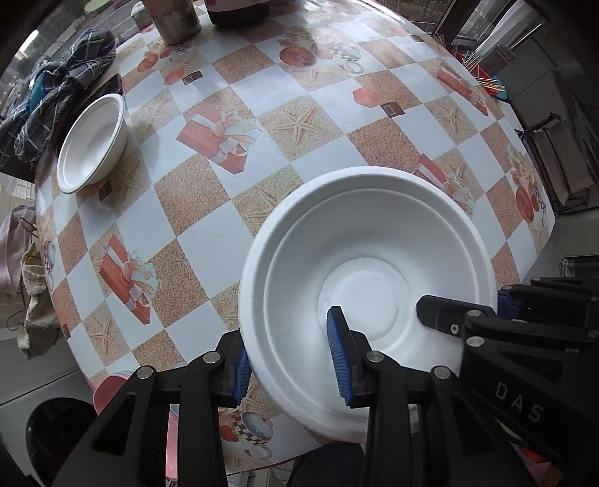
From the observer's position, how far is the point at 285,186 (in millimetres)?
194

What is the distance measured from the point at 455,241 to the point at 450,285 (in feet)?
0.084

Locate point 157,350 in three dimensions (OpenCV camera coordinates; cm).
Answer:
(-13.7, 9.6, 18.7)

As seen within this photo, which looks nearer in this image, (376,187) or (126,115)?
(376,187)

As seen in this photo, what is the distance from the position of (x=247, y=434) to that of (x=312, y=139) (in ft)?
0.990

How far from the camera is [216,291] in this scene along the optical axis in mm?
190

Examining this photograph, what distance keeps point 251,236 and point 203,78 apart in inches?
8.26

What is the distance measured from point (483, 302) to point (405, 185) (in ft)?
0.246

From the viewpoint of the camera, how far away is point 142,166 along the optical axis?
19.6cm

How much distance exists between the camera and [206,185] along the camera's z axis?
194 mm

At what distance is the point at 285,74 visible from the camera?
0.200 meters

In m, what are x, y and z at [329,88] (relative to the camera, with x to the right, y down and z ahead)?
(0.039, -0.180, 0.199)

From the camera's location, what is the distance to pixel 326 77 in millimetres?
200

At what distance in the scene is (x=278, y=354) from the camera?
100 mm

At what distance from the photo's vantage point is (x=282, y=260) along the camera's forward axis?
117 millimetres

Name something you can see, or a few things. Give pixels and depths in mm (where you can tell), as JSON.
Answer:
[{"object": "metal cup", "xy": [172, 18]}, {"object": "dark jar", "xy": [239, 11]}, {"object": "white bowl", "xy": [367, 262], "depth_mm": 131}, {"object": "checked cloth", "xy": [60, 97]}, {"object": "dark phone", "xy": [113, 84]}, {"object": "patterned table", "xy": [231, 232], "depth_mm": 192}]

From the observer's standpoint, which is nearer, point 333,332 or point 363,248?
point 333,332

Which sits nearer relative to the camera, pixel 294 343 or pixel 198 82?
pixel 294 343
